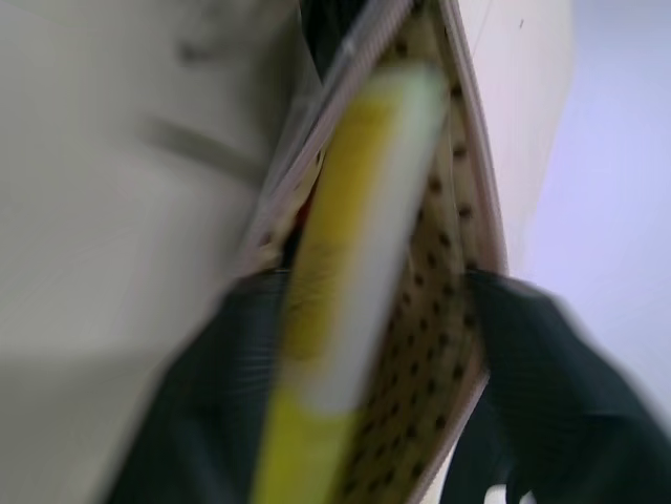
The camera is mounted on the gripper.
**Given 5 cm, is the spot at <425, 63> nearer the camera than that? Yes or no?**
no

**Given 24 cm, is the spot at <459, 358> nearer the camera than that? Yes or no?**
yes

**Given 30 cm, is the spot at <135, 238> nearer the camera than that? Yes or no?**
yes

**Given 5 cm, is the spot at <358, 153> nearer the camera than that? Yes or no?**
no

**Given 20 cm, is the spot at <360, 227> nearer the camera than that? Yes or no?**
yes

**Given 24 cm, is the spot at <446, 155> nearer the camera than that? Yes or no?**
yes

